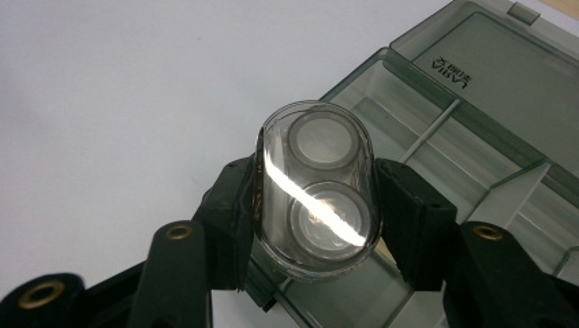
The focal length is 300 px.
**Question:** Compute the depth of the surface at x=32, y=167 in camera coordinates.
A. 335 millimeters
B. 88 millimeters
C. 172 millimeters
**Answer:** C.

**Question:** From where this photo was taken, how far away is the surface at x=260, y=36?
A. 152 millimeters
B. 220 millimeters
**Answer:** B.

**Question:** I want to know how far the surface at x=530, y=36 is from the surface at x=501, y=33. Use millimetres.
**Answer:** 20 millimeters

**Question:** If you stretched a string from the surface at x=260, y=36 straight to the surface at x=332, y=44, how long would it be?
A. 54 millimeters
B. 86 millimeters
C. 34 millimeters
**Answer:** A.

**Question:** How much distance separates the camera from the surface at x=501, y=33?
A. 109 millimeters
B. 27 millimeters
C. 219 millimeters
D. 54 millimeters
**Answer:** C.

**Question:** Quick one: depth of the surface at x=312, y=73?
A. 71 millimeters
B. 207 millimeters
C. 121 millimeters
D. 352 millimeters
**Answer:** B.

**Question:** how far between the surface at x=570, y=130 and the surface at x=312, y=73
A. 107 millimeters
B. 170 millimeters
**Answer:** B.

